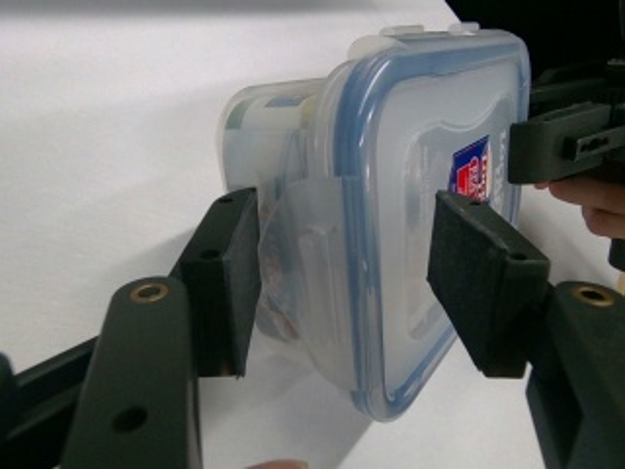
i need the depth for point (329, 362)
I'd estimate 10.9 centimetres.
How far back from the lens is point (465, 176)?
Roughly 15.2 centimetres from the viewpoint.
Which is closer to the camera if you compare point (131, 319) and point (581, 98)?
Point (131, 319) is nearer the lens.
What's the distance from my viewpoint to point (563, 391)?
It's roughly 6.8 centimetres from the lens.
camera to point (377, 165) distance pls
Around 9.7 centimetres.
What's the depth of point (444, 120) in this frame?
The camera is 12.6 centimetres from point (444, 120).
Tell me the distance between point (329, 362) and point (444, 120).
I'd say 7.8 centimetres.
